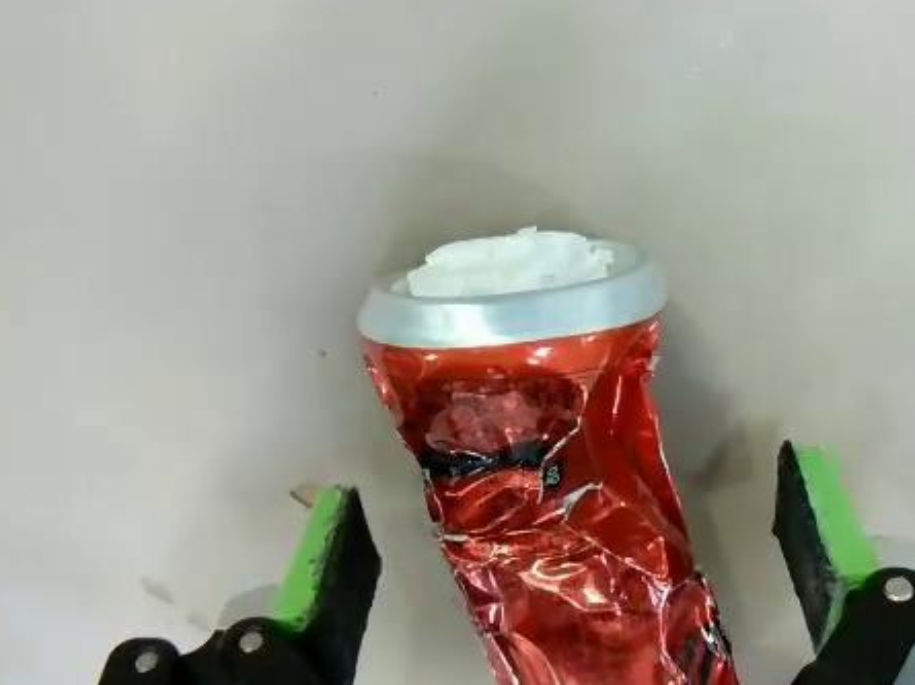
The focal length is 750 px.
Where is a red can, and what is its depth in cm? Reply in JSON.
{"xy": [527, 482], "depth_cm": 11.5}
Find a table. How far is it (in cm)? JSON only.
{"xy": [188, 93], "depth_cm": 13.5}
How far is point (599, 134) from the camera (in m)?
0.138
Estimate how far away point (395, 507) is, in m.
0.159
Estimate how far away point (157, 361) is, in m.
0.150
